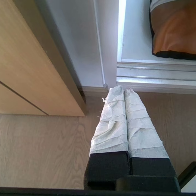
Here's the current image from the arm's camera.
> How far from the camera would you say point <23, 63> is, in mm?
326
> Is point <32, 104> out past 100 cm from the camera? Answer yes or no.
no
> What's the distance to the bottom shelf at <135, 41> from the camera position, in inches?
29.5
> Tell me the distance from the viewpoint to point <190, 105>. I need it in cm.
71.6
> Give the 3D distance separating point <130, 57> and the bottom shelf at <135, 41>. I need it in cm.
8.5
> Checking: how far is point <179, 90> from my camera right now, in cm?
71.5
